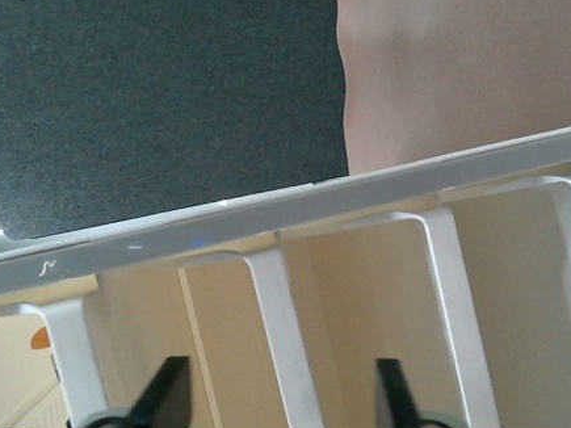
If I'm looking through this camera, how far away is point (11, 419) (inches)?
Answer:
Around 9.8 inches.
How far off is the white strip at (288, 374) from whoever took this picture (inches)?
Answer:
Around 7.2 inches.
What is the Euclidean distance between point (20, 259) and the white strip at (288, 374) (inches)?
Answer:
Around 3.8 inches.
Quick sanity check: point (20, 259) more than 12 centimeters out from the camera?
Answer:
Yes.
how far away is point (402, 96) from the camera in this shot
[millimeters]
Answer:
Around 429 millimeters.
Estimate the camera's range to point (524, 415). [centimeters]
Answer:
Around 22.0 centimeters.
